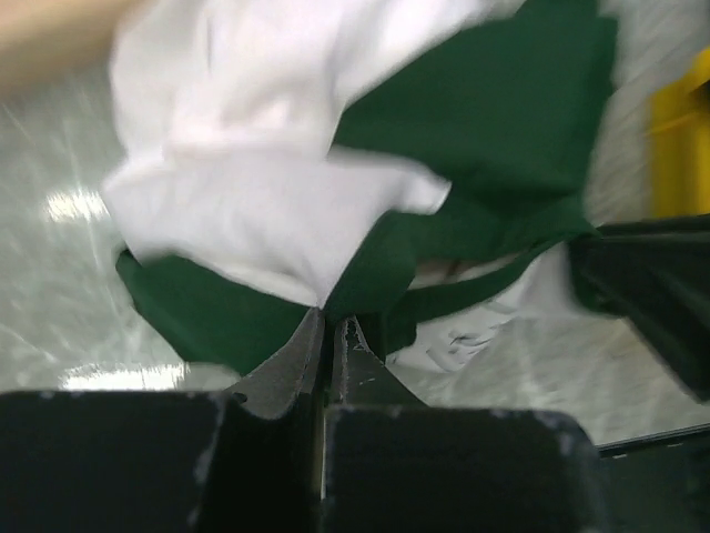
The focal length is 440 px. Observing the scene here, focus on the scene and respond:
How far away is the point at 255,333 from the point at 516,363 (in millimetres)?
214

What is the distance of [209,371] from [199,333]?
5.5 centimetres

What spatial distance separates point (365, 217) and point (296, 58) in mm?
96

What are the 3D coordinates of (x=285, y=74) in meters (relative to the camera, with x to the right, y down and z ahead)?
(-0.035, -0.101, 0.225)

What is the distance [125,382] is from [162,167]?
5.66 inches

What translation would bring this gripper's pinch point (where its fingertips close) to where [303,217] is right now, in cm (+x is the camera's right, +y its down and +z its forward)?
(-1.7, -4.2, 5.0)

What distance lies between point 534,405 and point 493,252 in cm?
18.0

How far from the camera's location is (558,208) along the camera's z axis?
0.727ft

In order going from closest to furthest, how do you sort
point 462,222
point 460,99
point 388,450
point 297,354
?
1. point 388,450
2. point 297,354
3. point 462,222
4. point 460,99

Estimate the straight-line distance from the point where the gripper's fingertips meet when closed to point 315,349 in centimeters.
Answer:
4.4

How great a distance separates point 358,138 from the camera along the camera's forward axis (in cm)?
23.0

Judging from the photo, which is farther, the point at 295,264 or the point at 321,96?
the point at 321,96

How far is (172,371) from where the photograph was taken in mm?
279

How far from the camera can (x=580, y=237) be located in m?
0.206

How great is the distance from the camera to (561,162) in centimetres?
29.1

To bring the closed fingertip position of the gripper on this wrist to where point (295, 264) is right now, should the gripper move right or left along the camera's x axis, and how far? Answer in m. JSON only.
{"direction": "left", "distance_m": 0.020}

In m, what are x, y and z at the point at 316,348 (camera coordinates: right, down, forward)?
(-0.009, 0.019, 0.105)

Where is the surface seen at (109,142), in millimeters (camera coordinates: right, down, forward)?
(-153, -79, 269)

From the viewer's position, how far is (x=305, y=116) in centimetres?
23.4

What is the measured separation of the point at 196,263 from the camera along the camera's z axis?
0.222 m

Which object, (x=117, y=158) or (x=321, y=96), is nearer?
(x=321, y=96)

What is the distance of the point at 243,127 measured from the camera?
225 mm

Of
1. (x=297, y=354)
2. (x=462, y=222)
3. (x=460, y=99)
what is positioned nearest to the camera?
(x=297, y=354)

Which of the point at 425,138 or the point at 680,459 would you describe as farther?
the point at 680,459

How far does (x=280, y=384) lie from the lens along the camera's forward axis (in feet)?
0.274

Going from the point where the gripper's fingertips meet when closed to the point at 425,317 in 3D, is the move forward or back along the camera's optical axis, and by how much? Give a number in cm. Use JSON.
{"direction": "forward", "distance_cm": 6.3}

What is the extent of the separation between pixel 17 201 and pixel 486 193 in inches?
10.80
